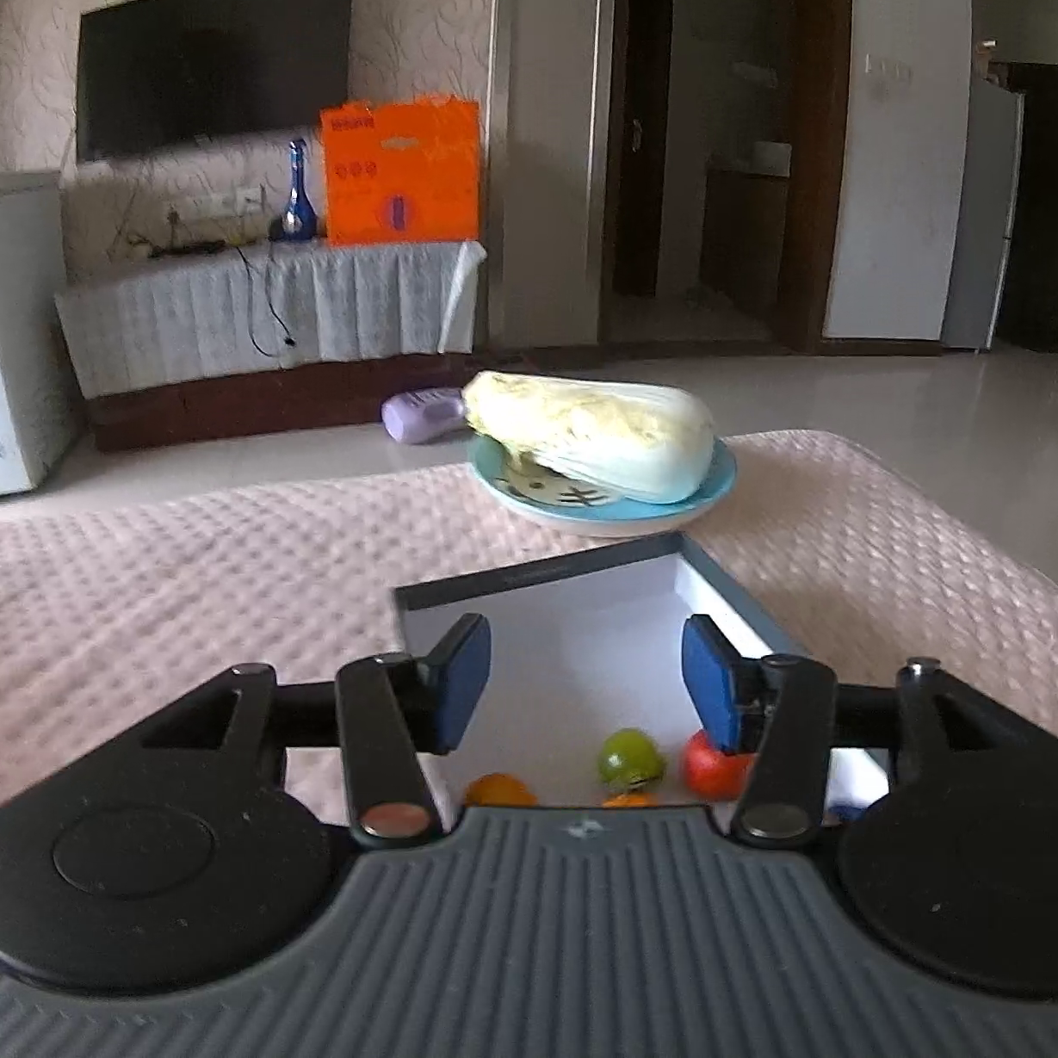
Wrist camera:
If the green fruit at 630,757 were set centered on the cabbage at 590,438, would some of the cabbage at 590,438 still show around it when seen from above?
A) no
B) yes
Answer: B)
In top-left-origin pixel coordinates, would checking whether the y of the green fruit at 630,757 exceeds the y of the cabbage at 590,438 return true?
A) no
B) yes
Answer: B)
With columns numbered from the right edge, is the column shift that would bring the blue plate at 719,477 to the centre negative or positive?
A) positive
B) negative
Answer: A)
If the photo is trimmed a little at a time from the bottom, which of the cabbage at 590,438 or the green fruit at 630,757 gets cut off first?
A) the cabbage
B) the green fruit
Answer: B)
